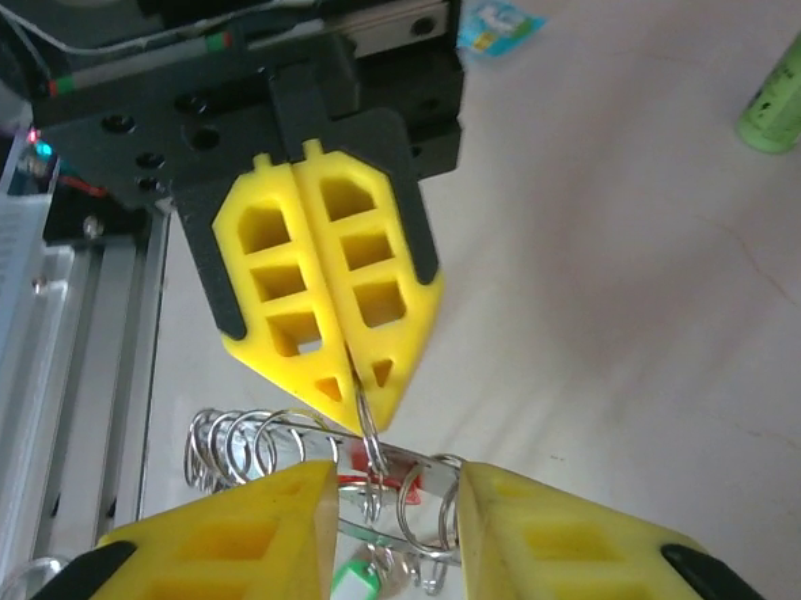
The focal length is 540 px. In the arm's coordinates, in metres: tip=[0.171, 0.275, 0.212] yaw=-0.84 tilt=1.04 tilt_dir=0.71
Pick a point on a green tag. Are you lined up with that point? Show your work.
Green tag: at (355, 588)
Where the gripper would land if lowered vertically: (379, 585)
Error right in the picture ≈ -0.012 m
Error up in the picture ≈ -0.001 m
Picture right, in the arm's axes = (cos(yaw), sin(yaw)) = (cos(-0.84), sin(-0.84)) = (0.667, -0.745)
Picture up, in the arm's axes = (-sin(yaw), cos(yaw)) = (0.745, 0.667)
Move = error right × picture right + error up × picture up = -0.012 × (0.667, -0.745) + (-0.001) × (0.745, 0.667) = (-0.009, 0.008) m
Goal = tip + move = (0.171, 0.275) + (-0.009, 0.008) = (0.162, 0.283) m
Distance to move = √((-0.009)² + 0.008²) = 0.012 m
Lined up (within 0.02 m)? 0.012 < 0.02, so yes
